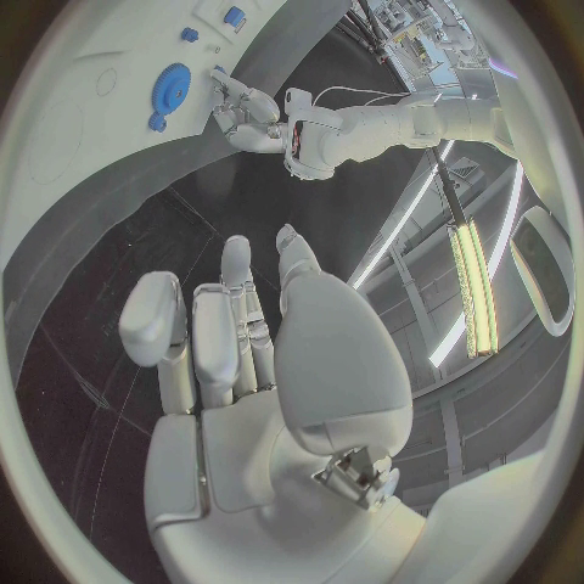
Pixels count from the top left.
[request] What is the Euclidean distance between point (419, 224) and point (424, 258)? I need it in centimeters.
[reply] I get 119.8 centimeters.
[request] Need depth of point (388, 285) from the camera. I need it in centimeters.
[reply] 286.8 centimeters or so.
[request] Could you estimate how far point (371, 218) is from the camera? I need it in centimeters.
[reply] Around 124.0 centimeters.
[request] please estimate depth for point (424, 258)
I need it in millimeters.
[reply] About 2119 millimeters from the camera.
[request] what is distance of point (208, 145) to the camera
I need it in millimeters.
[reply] Approximately 354 millimeters.
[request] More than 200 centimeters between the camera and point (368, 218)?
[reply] No.
